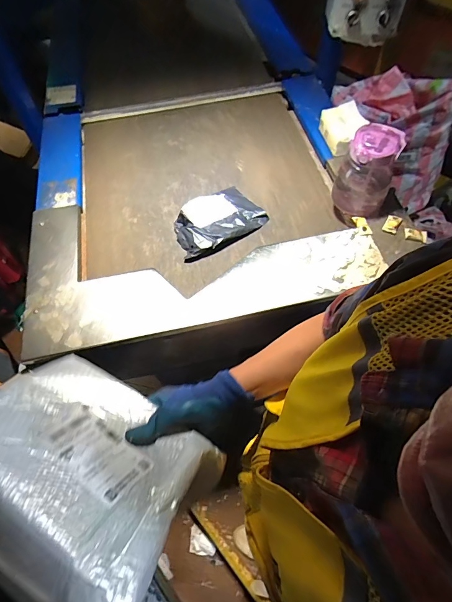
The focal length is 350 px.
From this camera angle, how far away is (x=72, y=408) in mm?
458

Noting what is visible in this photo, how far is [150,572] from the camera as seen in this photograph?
339 millimetres

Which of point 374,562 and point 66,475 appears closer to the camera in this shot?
point 374,562

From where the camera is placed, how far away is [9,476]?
36.3cm

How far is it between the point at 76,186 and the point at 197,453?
735mm

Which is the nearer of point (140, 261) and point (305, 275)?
point (305, 275)

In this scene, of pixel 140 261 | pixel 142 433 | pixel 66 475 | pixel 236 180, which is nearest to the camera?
pixel 66 475

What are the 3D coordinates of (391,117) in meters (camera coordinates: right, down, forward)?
(0.752, -0.834, 1.585)

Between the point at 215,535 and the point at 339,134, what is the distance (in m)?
1.327

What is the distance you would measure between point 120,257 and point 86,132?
1.479 feet

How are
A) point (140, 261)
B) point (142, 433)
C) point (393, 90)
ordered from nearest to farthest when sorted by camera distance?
1. point (142, 433)
2. point (140, 261)
3. point (393, 90)

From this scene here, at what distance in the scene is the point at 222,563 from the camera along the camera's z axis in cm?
116.3

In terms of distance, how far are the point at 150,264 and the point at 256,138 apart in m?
0.493

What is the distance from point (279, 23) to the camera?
1328 mm

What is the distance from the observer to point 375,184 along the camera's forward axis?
79.6 centimetres

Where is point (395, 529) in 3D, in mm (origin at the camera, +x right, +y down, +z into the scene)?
(103, 138, 211)

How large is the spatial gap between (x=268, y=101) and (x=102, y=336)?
0.910 m

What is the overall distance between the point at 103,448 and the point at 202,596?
3.548ft

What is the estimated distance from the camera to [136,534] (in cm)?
35.3

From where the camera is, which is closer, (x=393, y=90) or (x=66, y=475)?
(x=66, y=475)

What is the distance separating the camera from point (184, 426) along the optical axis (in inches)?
18.73

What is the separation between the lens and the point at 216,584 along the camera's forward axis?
1.152 metres

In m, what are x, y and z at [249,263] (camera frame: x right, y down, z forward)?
(0.049, -0.079, 0.736)
